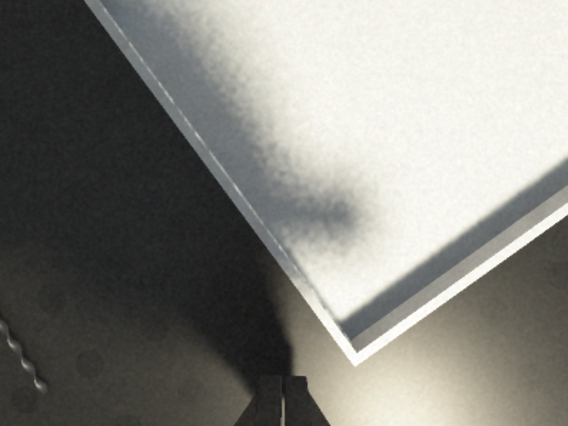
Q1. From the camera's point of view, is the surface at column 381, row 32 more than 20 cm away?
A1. no

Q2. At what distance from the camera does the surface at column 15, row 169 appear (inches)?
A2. 5.5

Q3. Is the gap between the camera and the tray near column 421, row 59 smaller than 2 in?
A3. no

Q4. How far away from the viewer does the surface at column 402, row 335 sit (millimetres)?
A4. 144

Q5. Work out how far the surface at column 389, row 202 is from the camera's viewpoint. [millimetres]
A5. 139

